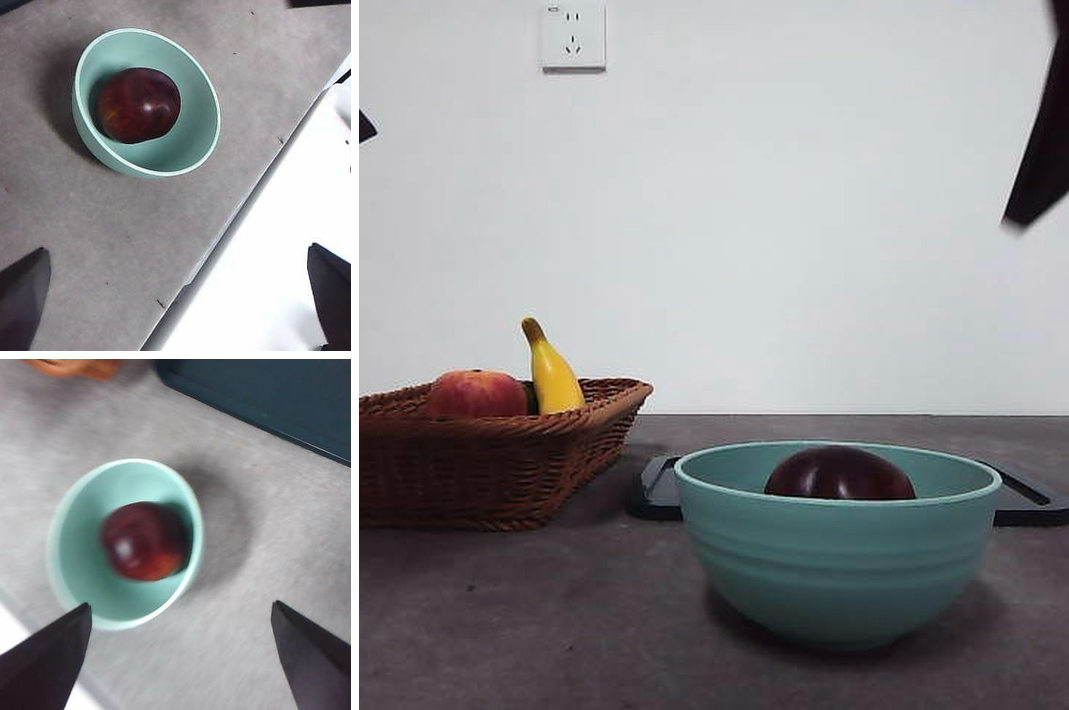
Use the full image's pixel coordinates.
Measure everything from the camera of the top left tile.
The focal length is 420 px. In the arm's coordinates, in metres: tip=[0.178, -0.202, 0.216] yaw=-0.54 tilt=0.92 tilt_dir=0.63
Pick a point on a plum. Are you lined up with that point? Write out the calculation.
Plum: at (136, 106)
Spot straight below the gripper: (48, 320)
Offset right in the picture ≈ 0.034 m
Offset up in the picture ≈ 0.143 m
Picture right, in the arm's axes = (cos(yaw), sin(yaw)) = (cos(-0.54), sin(-0.54)) = (0.858, -0.514)
Picture up, in the arm's axes = (-sin(yaw), cos(yaw)) = (0.514, 0.858)
Move = offset right · picture right + offset up · picture up = 0.034 · (0.858, -0.514) + 0.143 · (0.514, 0.858) = (0.103, 0.105) m
Target = tip + move = (0.178, -0.202) + (0.103, 0.105) = (0.281, -0.097) m
Distance to move = √(0.103² + 0.105²) = 0.147 m
Lined up (within 0.02 m)? 0.147 ≥ 0.02, so no
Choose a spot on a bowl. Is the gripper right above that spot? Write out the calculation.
Bowl: at (196, 131)
Spot straight below the gripper: (48, 320)
Offset right in the picture ≈ 0.096 m
Offset up in the picture ≈ 0.149 m
Picture right, in the arm's axes = (cos(yaw), sin(yaw)) = (cos(-0.54), sin(-0.54)) = (0.858, -0.514)
Picture up, in the arm's axes = (-sin(yaw), cos(yaw)) = (0.514, 0.858)
Move = offset right · picture right + offset up · picture up = 0.096 · (0.858, -0.514) + 0.149 · (0.514, 0.858) = (0.159, 0.078) m
Target = tip + move = (0.178, -0.202) + (0.159, 0.078) = (0.337, -0.124) m
Distance to move = √(0.159² + 0.078²) = 0.177 m
Lined up (within 0.02 m)? 0.177 ≥ 0.02, so no
